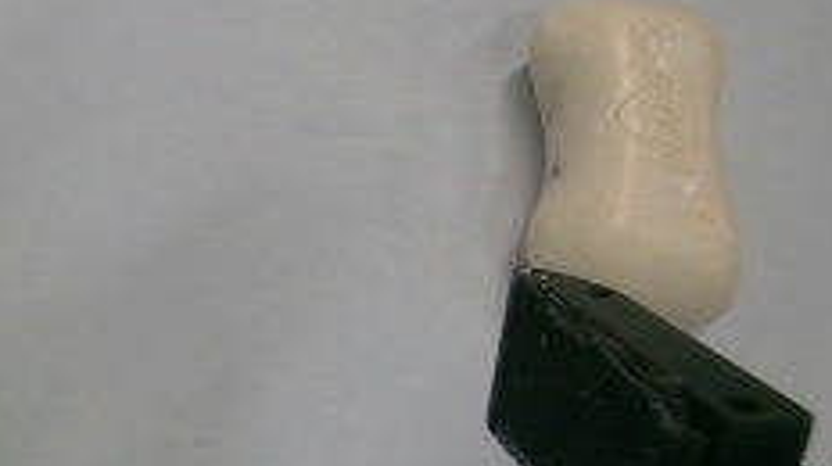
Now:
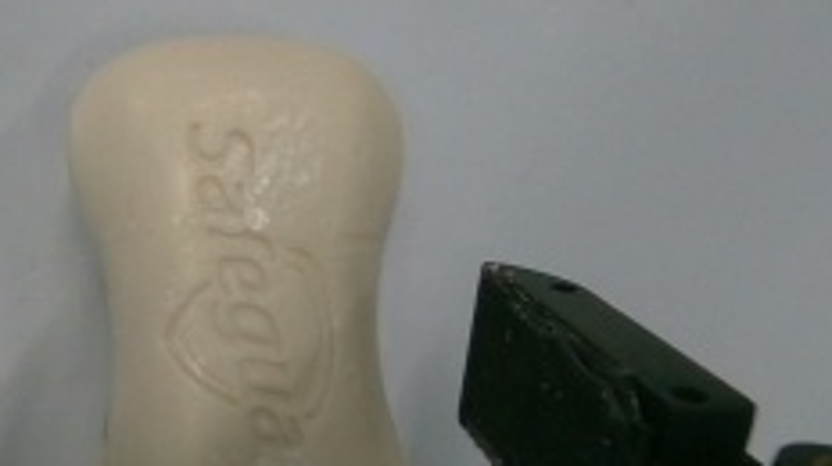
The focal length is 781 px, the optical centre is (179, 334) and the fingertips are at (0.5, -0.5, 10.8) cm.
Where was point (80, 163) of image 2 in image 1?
[551, 38]
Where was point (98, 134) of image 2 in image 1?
[564, 27]
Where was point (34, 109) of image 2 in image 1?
[486, 38]
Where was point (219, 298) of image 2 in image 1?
[646, 100]
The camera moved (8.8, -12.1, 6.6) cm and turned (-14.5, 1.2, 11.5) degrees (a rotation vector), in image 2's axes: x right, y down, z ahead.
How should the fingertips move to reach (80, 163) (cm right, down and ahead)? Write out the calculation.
Match in image 1: (551, 38)
Lens distortion: small
With the camera's turn undone = (551, 38) rotated by (14.5, -1.2, -11.5) degrees = (490, -295)
Parallax in y = -295 - 163 = -458 px
Pixels from centre = -295 - 334 = -629 px
Depth = (focal length * move down - pixels from centre * move ahead) / parallax = (781 * (-12.1) - (-629) * 6.6) / (-458) = (-9450.1 - (-4151.4)) / (-458) = -5298.7 / (-458) = 11.6 cm
Right of the camera = (x - centre x) * depth / focal length = (80 - 179) * 11.6 / 781 = -1.5 cm
Down from the camera = (y - centre y) * depth / focal length = (163 - 334) * 11.6 / 781 = -2.5 cm
Offset = (right, down, depth) - fingertips = (-1.5, -2.5, 11.6) - (0.5, -0.5, 10.8) = (-2.0, -2.0, 0.8) cm
Is that point where the fingertips would close? maybe
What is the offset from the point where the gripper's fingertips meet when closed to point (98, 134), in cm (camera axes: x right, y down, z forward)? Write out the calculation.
Match in image 1: (564, 27)
Lens distortion: small
With the camera's turn undone = (564, 27) rotated by (14.5, -1.2, -11.5) degrees = (504, -313)
Parallax in y = -313 - 134 = -447 px
Pixels from centre = -313 - 334 = -647 px
Depth = (focal length * move down - pixels from centre * move ahead) / parallax = (781 * (-12.1) - (-647) * 6.6) / (-447) = (-9450.1 - (-4270.2)) / (-447) = -5179.9 / (-447) = 11.6 cm
Right of the camera = (x - centre x) * depth / focal length = (98 - 179) * 11.6 / 781 = -1.2 cm
Down from the camera = (y - centre y) * depth / focal length = (134 - 334) * 11.6 / 781 = -3.0 cm
Offset = (right, down, depth) - fingertips = (-1.2, -3.0, 11.6) - (0.5, -0.5, 10.8) = (-1.7, -2.5, 0.8) cm
Is that point where the fingertips would close? no
